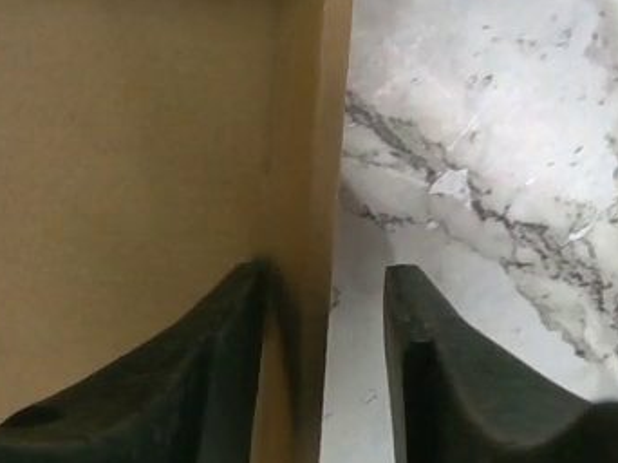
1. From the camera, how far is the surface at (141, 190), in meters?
Somewhere near 0.144 m.
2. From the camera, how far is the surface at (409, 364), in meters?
Somewhere near 0.098 m.
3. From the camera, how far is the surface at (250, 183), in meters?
Somewhere near 0.146 m.
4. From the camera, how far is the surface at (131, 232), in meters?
Somewhere near 0.146 m.
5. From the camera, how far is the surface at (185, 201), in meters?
Somewhere near 0.145 m.
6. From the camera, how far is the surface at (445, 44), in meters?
Somewhere near 0.143 m.
